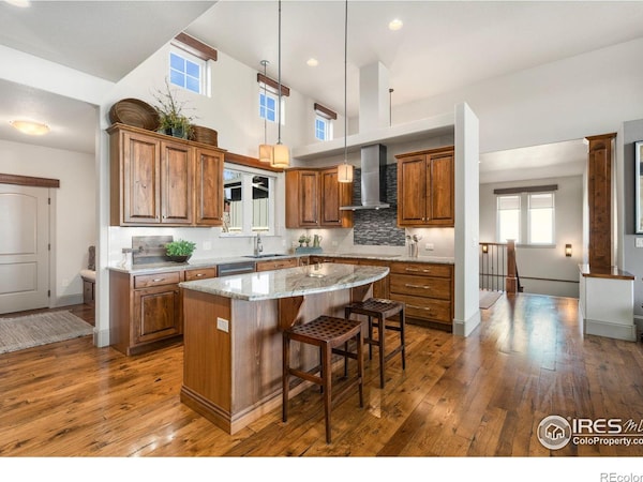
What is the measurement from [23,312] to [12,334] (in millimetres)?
1562

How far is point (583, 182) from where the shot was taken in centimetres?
751

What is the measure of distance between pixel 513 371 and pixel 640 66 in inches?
180

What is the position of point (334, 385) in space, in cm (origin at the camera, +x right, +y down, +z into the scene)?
(11, 120, 258)

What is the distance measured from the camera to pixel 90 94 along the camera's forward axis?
11.1 ft

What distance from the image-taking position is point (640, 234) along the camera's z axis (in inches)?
152

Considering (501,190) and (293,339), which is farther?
(501,190)

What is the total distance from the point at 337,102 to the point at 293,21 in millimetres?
2672

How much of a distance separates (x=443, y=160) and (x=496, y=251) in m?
5.55

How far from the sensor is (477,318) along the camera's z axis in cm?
422

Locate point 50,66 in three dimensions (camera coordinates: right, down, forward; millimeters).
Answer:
(-2661, -1716, 3088)

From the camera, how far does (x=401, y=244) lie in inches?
194

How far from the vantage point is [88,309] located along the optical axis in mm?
5273

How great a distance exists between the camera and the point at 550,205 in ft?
27.0

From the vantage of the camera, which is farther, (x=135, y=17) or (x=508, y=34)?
(x=508, y=34)

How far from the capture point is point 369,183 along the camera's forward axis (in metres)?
4.95

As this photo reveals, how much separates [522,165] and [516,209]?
1789 mm

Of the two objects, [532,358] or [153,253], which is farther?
[153,253]

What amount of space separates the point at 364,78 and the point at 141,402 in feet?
16.7

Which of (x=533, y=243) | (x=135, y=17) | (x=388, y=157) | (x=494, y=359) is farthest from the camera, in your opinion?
(x=533, y=243)

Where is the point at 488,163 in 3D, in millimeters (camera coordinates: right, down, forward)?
(3689, -1723, 6802)

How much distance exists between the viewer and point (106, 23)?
2.49 m

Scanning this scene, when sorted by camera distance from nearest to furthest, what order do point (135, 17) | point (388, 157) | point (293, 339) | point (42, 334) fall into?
point (293, 339) < point (135, 17) < point (42, 334) < point (388, 157)
